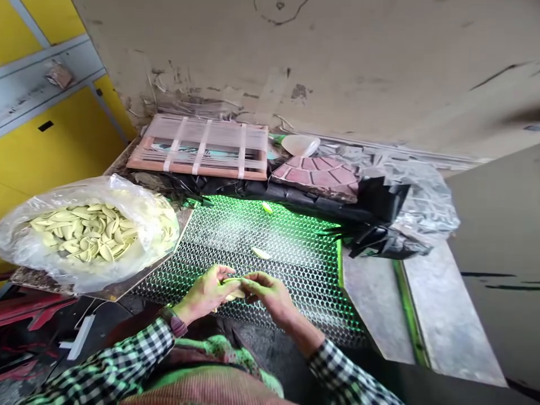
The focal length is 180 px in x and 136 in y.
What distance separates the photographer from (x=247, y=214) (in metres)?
0.546

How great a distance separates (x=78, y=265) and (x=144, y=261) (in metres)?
0.129

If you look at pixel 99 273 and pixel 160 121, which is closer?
pixel 99 273

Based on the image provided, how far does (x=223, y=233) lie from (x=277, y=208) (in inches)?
8.09

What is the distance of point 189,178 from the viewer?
1.202 feet

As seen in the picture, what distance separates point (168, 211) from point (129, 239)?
0.120 m

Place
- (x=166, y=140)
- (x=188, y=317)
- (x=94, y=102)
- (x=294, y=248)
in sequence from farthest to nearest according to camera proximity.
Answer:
(x=94, y=102) → (x=294, y=248) → (x=166, y=140) → (x=188, y=317)

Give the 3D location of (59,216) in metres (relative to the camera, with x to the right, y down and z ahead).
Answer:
(-0.474, 0.042, 0.292)

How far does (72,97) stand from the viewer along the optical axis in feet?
2.208

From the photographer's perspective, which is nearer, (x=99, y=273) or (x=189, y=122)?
(x=99, y=273)

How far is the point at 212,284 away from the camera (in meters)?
0.321

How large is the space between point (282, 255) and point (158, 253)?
1.069 feet

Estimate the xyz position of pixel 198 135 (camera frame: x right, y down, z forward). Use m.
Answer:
(-0.175, -0.221, 0.417)

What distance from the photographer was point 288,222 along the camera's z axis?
579 millimetres

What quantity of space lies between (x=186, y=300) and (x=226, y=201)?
1.164 ft

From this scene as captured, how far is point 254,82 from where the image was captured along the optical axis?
0.402 m

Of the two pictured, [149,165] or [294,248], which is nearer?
[149,165]

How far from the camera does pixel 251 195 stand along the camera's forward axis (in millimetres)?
402

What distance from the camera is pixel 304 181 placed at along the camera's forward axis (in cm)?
42.1

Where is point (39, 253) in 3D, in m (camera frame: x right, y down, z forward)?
(-0.442, 0.134, 0.236)

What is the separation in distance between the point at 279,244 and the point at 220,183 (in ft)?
0.958

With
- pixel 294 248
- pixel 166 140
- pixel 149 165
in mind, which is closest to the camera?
pixel 149 165

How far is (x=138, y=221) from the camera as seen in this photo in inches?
11.27
